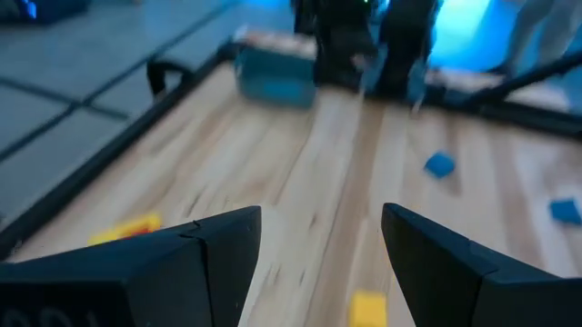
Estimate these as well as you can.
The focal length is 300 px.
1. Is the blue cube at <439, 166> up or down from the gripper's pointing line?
Go down.
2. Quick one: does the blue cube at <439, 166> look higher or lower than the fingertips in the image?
The blue cube at <439, 166> is higher in the image.
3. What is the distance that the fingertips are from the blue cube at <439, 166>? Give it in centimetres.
That's about 39.0 centimetres.
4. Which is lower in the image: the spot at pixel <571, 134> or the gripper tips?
The gripper tips are lower in the image.
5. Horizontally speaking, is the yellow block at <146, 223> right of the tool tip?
No.
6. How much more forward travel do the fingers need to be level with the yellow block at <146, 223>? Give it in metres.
0.196 metres.
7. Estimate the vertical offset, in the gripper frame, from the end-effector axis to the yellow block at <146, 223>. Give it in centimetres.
You'd move 12.1 centimetres down.
